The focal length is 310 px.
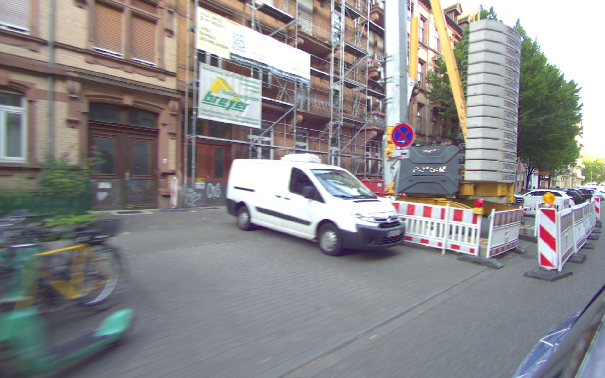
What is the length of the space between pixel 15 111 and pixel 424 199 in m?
12.7

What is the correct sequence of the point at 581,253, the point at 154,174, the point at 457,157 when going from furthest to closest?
the point at 154,174
the point at 457,157
the point at 581,253

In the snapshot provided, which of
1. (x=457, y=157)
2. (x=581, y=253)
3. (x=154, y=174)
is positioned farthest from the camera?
(x=154, y=174)

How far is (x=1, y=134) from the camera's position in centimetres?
900

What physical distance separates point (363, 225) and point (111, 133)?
950 centimetres

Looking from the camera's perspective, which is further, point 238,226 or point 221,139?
point 221,139

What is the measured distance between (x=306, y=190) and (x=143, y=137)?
794cm

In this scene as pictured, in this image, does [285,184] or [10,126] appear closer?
[285,184]

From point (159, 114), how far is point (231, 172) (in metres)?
4.79

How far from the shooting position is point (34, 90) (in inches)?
365

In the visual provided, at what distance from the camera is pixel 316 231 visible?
21.8 ft

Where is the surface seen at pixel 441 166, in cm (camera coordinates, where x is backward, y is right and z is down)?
(-923, 422, -54)

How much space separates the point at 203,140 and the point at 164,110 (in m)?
1.98

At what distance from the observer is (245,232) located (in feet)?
26.6

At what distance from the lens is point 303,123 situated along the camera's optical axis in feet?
54.9

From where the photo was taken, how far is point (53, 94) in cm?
961

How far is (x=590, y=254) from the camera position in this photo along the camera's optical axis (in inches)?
273

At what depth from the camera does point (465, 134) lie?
890 cm

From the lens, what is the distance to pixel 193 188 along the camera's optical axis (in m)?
11.6

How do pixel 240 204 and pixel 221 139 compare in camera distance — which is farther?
pixel 221 139

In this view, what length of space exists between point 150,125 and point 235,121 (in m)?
3.54

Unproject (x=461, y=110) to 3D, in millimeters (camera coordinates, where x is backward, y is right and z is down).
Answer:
(-9302, 4838, -2149)

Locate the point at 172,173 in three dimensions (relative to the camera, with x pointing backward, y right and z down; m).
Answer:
(-11.96, -4.80, -0.45)
